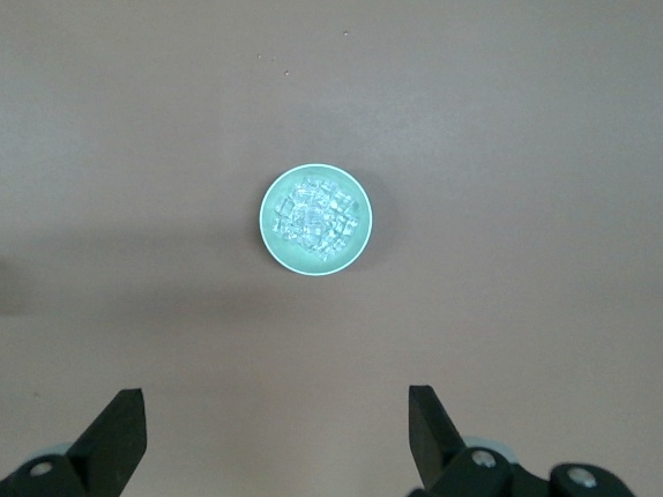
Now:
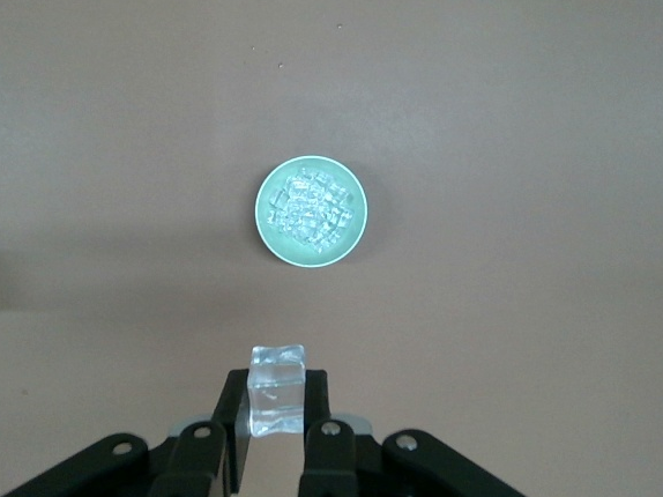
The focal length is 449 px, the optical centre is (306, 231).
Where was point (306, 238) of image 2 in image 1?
[311, 246]
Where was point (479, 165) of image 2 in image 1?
[489, 173]
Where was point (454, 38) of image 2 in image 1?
[462, 44]
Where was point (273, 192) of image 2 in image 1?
[278, 200]
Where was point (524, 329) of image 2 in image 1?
[536, 341]
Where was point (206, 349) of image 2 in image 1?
[212, 355]
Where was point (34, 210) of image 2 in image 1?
[45, 217]
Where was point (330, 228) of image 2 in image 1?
[336, 236]
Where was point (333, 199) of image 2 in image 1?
[338, 207]
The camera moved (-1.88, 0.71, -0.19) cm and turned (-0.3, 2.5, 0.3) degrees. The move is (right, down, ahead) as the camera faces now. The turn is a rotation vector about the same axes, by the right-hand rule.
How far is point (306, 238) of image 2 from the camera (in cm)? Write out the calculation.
In image 1: (311, 246)
Lens distortion: small
With the camera's turn undone = (311, 246) rotated by (0.3, -2.5, -0.3) degrees = (291, 244)
Disparity in x = 291 - 306 = -15 px
Pixels from centre = 291 - 306 = -15 px
Depth = (focal length * move right - pixels from centre * move ahead) / disparity = (449 * (-1.88) - (-15) * (-0.19)) / (-15) = (-844.12 - 2.85) / (-15) = -846.97 / (-15) = 56.5 cm
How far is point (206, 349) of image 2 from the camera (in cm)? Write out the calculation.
In image 1: (212, 355)
Lens distortion: small
With the camera's turn undone = (212, 355) rotated by (0.3, -2.5, -0.3) degrees = (192, 354)
Disparity in x = 192 - 206 = -14 px
Pixels from centre = 192 - 306 = -114 px
Depth = (focal length * move right - pixels from centre * move ahead) / disparity = (449 * (-1.88) - (-114) * (-0.19)) / (-14) = (-844.12 - 21.66) / (-14) = -865.78 / (-14) = 61.8 cm
